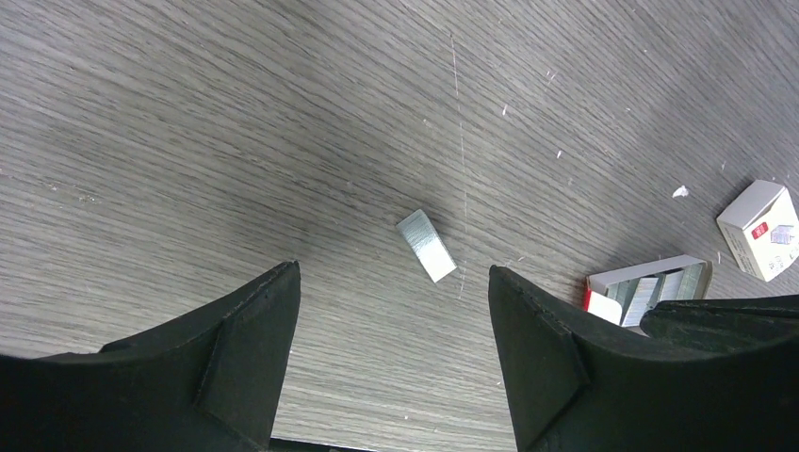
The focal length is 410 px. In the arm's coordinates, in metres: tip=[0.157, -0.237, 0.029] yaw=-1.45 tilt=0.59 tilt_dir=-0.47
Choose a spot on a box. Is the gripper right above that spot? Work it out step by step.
Box: at (758, 221)
Going straight down, the gripper lands at: (377, 256)
Error right in the image: about 0.197 m
Error up in the image: about -0.002 m
Image right, in the arm's axes = (cos(yaw), sin(yaw)) = (cos(-1.45), sin(-1.45)) = (0.121, -0.993)
Image up, in the arm's axes = (-sin(yaw), cos(yaw)) = (0.993, 0.121)
Move = error right * image right + error up * image up = 0.197 * (0.121, -0.993) + (-0.002) * (0.993, 0.121) = (0.022, -0.196) m
Goal = tip + move = (0.157, -0.237) + (0.022, -0.196) = (0.179, -0.433) m
Distance to move = sqrt(0.022^2 + (-0.196)^2) = 0.197 m
Lined up (within 0.02 m)? 0.197 >= 0.02, so no
